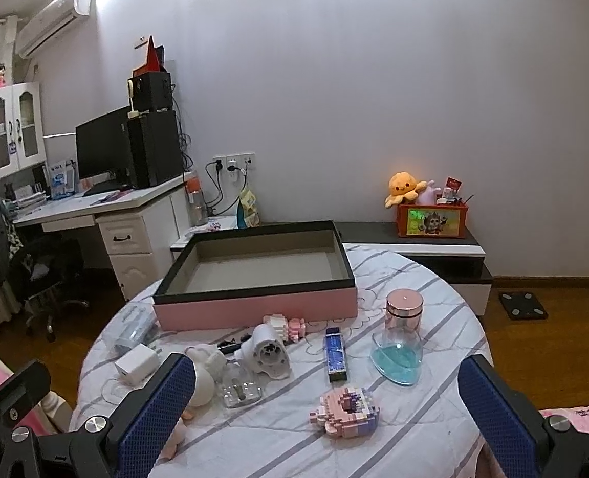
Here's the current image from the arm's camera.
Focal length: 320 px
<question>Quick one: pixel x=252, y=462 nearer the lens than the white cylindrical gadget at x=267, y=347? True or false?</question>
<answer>true</answer>
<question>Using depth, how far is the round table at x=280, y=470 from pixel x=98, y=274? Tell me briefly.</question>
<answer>As the crow flies, the round table at x=280, y=470 to pixel x=98, y=274 is 2535 millimeters.</answer>
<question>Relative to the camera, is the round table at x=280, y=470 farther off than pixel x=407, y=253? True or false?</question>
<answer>false</answer>
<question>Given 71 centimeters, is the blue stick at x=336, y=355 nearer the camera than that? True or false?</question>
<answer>true</answer>
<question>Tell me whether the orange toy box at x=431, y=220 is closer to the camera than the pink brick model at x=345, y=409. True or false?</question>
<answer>false</answer>
